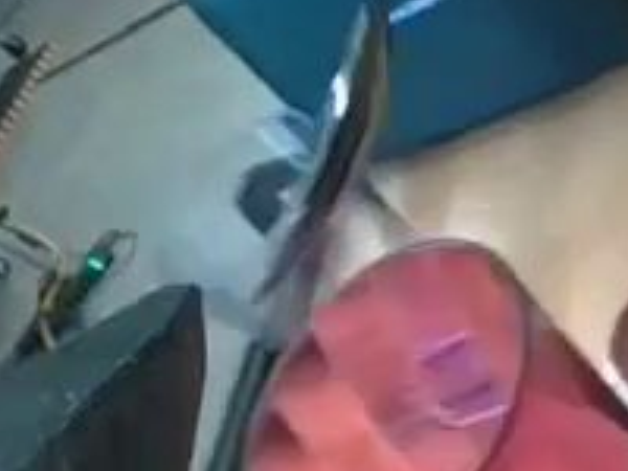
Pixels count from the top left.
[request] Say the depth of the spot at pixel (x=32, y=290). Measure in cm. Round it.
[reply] 316 centimetres
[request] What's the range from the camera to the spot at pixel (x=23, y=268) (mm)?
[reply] 3300 millimetres
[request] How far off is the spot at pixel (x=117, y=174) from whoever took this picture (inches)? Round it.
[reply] 129 inches
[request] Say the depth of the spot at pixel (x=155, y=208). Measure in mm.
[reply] 2953 millimetres
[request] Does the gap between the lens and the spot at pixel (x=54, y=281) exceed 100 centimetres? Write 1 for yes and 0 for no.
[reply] 1
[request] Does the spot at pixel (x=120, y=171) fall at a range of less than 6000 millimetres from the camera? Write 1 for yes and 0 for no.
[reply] 1
